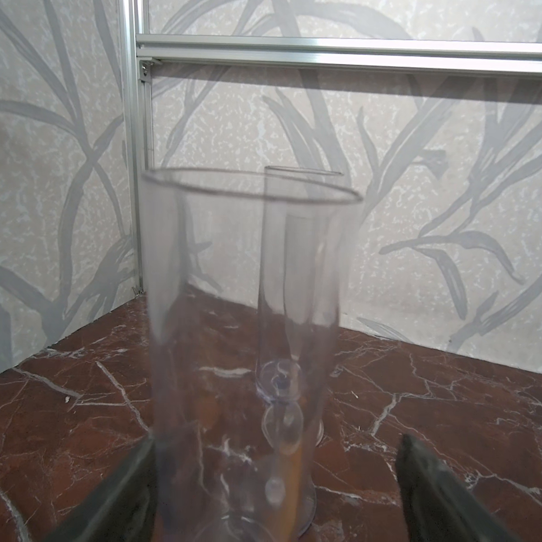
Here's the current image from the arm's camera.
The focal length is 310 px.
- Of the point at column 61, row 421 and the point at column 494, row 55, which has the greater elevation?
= point at column 494, row 55
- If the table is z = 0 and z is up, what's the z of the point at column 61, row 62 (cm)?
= 33.4
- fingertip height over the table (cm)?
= 17.1
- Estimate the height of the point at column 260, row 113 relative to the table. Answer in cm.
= 30.7
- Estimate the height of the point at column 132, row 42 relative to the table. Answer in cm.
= 38.9
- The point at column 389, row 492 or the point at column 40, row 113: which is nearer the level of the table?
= point at column 389, row 492
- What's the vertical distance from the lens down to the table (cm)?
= 25.1
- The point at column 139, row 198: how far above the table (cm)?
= 15.2
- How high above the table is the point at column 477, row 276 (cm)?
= 11.1
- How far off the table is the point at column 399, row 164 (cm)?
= 25.5
